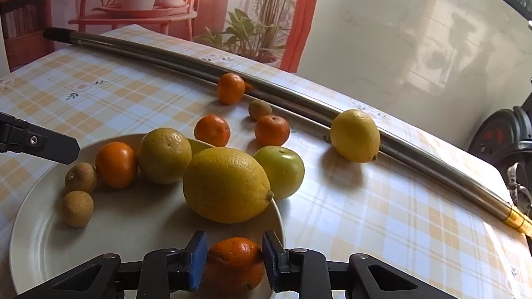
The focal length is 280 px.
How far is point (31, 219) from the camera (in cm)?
16.8
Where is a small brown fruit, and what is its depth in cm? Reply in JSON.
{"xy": [260, 109], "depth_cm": 32.5}
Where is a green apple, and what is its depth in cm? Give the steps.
Pixel: (280, 166)
Edge pixels: (270, 145), (295, 192)
Size in pixels = √((295 − 270)² + (192 − 145)²) = 53 px
True size ≈ 4.5 cm
Depth = focal length × true size / size in pixels = 280 × 4.5 / 53 = 23.8 cm
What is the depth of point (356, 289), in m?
0.075
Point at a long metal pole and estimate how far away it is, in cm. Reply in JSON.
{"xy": [158, 55], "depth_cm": 40.1}
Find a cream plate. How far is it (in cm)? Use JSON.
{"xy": [42, 240], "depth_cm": 16.9}
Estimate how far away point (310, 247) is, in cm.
21.6
